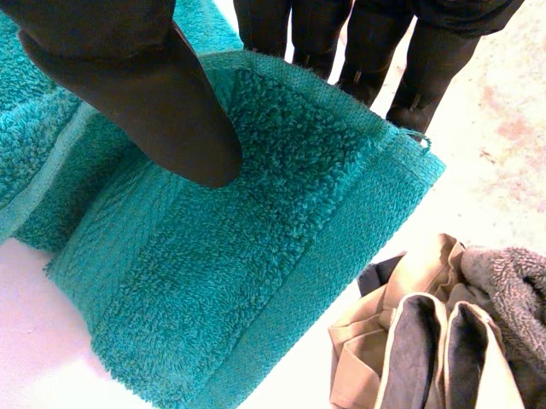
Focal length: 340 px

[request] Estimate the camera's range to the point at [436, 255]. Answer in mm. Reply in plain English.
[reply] The camera sees the point at [436, 255] at a depth of 339 mm.
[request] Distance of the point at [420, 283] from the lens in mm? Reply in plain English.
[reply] The distance between the lens and the point at [420, 283] is 306 mm.
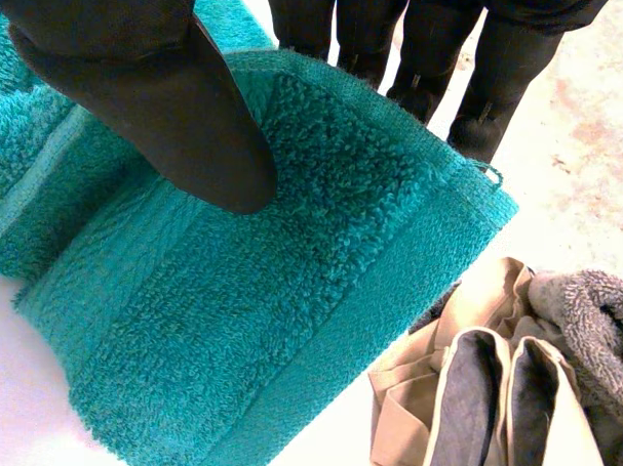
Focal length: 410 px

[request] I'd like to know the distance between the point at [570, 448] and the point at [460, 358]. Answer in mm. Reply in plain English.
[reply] Straight-line distance, the point at [570, 448] to the point at [460, 358]: 65 mm.
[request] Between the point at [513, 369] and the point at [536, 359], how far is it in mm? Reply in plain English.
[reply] The actual distance between the point at [536, 359] and the point at [513, 369] is close to 17 mm.
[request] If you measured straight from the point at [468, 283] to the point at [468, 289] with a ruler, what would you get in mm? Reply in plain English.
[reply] The segment joining the point at [468, 283] and the point at [468, 289] has a length of 7 mm.
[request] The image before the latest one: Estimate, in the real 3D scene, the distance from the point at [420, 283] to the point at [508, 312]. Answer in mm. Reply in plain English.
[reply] Measured point to point, the point at [420, 283] and the point at [508, 312] are 89 mm apart.
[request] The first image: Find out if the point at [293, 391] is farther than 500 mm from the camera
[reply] No.
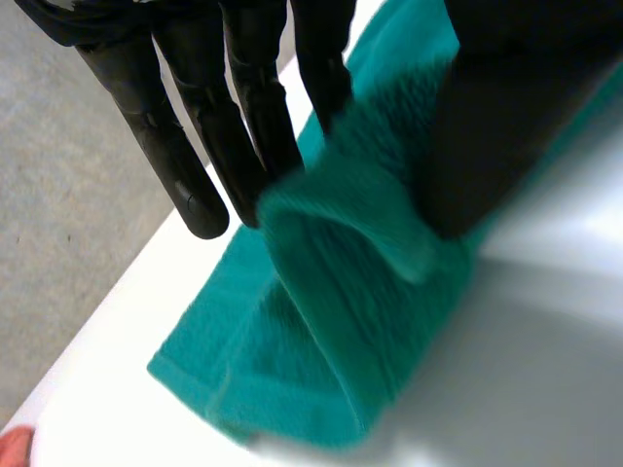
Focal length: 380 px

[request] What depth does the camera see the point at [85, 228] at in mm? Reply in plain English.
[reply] Seen from the camera, the point at [85, 228] lies at a depth of 622 mm.
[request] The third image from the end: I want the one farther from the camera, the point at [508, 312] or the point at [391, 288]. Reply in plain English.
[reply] Ranking the point at [508, 312] and the point at [391, 288] by depth, the farther comes out as the point at [391, 288].
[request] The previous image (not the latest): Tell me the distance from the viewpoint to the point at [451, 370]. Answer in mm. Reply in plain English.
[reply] In camera coordinates, the point at [451, 370] has a depth of 234 mm.
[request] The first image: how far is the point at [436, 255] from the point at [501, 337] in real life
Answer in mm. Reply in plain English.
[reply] The point at [501, 337] and the point at [436, 255] are 115 mm apart.
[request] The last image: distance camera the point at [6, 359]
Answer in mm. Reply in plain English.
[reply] The distance from the camera to the point at [6, 359] is 583 mm.
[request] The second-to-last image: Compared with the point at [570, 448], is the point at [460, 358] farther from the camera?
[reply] Yes.
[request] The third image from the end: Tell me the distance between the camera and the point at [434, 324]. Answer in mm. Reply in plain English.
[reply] Measured from the camera, the point at [434, 324] is 242 mm away.
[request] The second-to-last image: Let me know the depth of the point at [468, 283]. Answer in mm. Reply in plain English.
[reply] The camera is separated from the point at [468, 283] by 324 mm.
